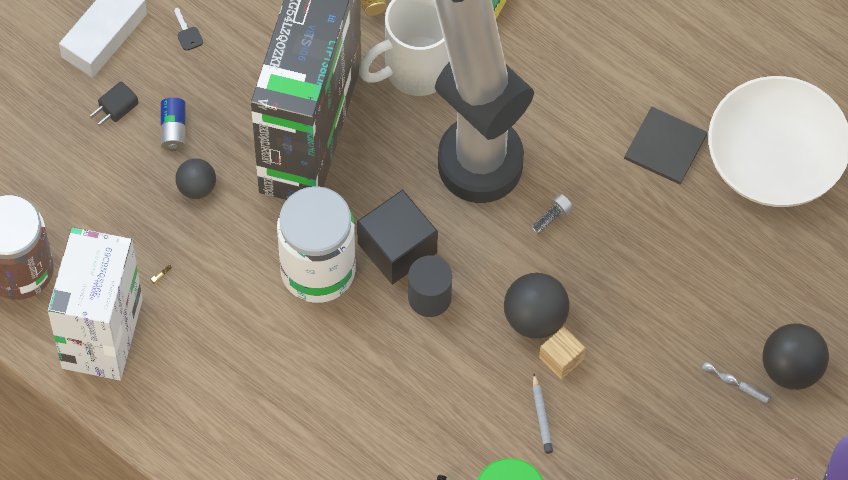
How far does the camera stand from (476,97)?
129.30 inches

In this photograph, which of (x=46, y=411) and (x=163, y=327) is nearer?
(x=163, y=327)

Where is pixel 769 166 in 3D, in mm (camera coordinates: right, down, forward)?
(360, -77, 3497)

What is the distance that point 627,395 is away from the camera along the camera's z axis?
3397 millimetres

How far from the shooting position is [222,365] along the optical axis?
11.177ft

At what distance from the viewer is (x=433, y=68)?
11.417 ft

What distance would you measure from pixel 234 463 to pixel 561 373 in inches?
13.43

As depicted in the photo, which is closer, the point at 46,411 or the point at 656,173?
the point at 656,173

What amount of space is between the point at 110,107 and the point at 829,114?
2.456ft

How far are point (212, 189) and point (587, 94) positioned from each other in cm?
40.9

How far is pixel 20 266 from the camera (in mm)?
3355

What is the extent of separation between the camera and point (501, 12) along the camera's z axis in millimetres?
3572

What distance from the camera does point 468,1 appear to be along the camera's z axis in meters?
3.049

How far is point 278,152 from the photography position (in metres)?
3.379

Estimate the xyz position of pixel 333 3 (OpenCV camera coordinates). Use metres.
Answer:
(-0.090, -0.235, 3.332)

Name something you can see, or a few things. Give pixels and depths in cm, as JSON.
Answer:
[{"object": "tile", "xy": [665, 145], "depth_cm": 350.3}, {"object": "box", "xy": [304, 93], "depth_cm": 329.2}]

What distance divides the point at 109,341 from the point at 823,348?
711 millimetres

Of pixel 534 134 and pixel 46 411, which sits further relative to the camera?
pixel 46 411
